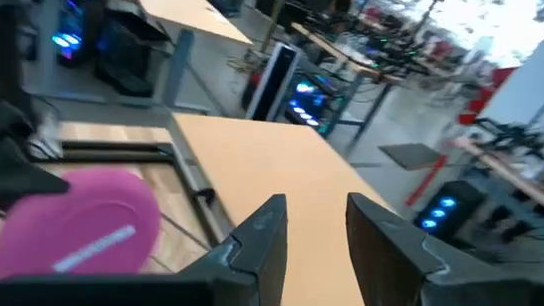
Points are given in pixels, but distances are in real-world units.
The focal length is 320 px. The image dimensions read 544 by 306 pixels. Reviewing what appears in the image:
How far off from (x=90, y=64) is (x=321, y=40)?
81.19 inches

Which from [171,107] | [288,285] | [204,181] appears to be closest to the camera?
[288,285]

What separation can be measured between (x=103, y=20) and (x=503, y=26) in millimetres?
5100

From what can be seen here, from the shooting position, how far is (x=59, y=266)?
0.373 metres

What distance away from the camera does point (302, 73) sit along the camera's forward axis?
304.0 centimetres

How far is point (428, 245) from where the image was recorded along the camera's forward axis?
2.69 inches

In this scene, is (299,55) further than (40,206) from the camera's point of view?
Yes

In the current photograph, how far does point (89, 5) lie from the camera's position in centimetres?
203.9

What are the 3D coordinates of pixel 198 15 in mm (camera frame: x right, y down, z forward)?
(-468, -885, 2102)

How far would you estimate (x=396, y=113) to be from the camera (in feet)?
17.036

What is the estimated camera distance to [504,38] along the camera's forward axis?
14.908ft

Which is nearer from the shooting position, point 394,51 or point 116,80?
point 116,80

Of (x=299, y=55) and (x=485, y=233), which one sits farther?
(x=485, y=233)

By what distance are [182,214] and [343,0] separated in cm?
370.2

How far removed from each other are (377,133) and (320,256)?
3.488 m

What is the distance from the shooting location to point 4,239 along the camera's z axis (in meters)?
0.339

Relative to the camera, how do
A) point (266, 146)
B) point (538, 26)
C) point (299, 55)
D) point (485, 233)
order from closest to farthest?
point (266, 146)
point (299, 55)
point (485, 233)
point (538, 26)

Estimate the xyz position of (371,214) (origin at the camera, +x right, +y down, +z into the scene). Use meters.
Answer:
(0.027, 0.017, 0.087)

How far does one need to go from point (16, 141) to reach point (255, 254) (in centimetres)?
42.1

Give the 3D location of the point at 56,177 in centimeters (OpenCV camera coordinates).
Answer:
(-24.1, 2.8, 36.7)

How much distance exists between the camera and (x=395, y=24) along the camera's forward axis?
15.960 feet

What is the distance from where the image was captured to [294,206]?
101.4 centimetres

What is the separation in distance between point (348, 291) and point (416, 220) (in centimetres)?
210.8
